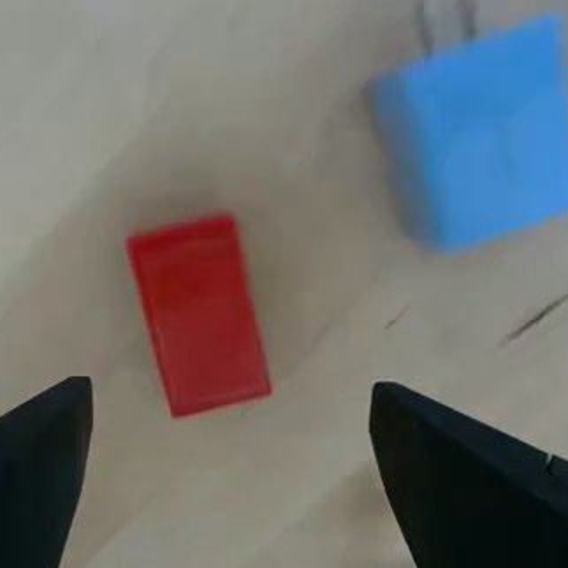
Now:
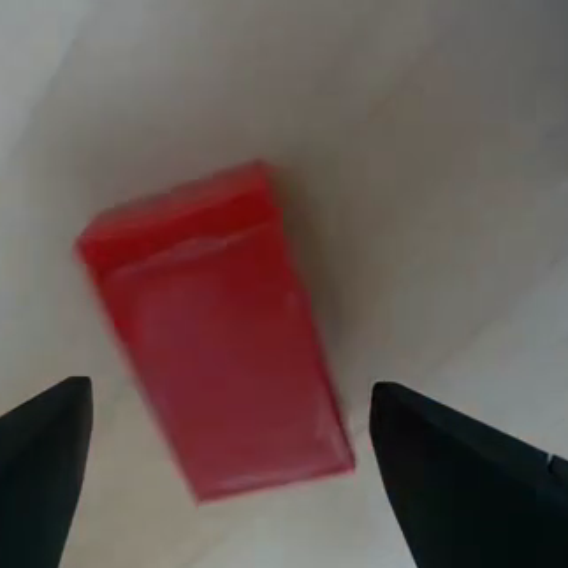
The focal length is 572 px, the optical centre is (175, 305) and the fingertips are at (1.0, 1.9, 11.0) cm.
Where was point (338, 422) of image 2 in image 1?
[263, 364]
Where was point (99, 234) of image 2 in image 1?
[139, 234]
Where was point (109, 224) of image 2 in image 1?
[145, 230]
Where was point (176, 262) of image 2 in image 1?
[184, 252]
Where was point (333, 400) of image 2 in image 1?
[260, 349]
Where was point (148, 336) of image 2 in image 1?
[160, 298]
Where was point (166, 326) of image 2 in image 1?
[170, 292]
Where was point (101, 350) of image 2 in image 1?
[117, 318]
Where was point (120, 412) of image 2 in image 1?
[123, 367]
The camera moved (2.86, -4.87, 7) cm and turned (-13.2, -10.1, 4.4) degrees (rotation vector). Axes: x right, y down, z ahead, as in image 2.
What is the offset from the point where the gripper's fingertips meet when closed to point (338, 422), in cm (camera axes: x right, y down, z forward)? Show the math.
In image 1: (263, 364)
Lens distortion: small
With the camera's turn undone = (263, 364) rotated by (13.2, 10.1, -4.4) degrees = (371, 220)
Disparity in y = 220 - 422 = -202 px
Pixels from centre = 220 - 305 = -85 px
Depth = (focal length × move down - pixels from centre × move ahead) / disparity = (572 × (-4.87) - (-85) × 7) / (-202) = (-2785.64 - (-595)) / (-202) = -2190.64 / (-202) = 10.8 cm
Right of the camera = (x - centre x) × depth / focal length = (338 - 175) × 10.8 / 572 = 3.1 cm
Down from the camera = (y - centre y) × depth / focal length = (422 - 305) × 10.8 / 572 = 2.2 cm
From the fingertips = (right, down, depth) - fingertips = (3.1, 2.2, 10.8) - (1.0, 1.9, 11.0) = (2.1, 0.3, -0.2) cm
Would the fingertips close on that exact spot? maybe
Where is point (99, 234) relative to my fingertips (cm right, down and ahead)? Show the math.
In image 1: (139, 234)
Lens distortion: small
With the camera's turn undone = (139, 234) rotated by (13.2, 10.1, -4.4) degrees = (230, 92)
Disparity in y = 92 - 234 = -142 px
Pixels from centre = 92 - 305 = -213 px
Depth = (focal length × move down - pixels from centre × move ahead) / disparity = (572 × (-4.87) - (-213) × 7) / (-142) = (-2785.64 - (-1491)) / (-142) = -1294.64 / (-142) = 9.1 cm
Right of the camera = (x - centre x) × depth / focal length = (99 - 175) × 9.1 / 572 = -1.2 cm
Down from the camera = (y - centre y) × depth / focal length = (234 - 305) × 9.1 / 572 = -1.1 cm
From the fingertips = (right, down, depth) - fingertips = (-1.2, -1.1, 9.1) - (1.0, 1.9, 11.0) = (-2.2, -3.0, -1.9) cm
Would the fingertips close on that exact spot? no
